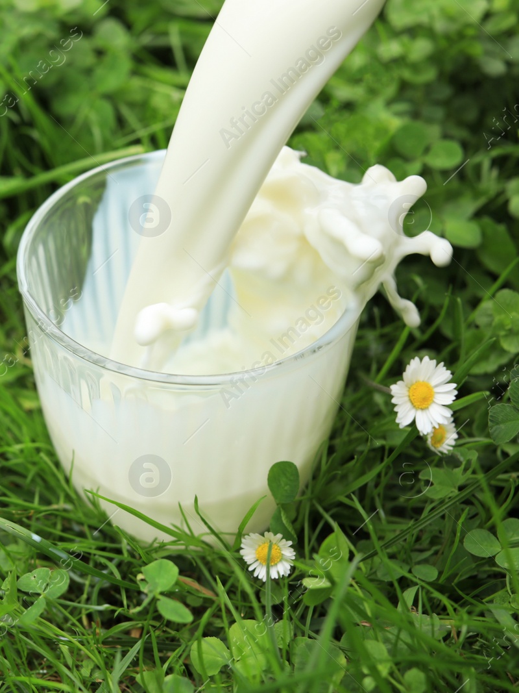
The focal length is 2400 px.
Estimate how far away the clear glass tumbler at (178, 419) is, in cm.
80.4
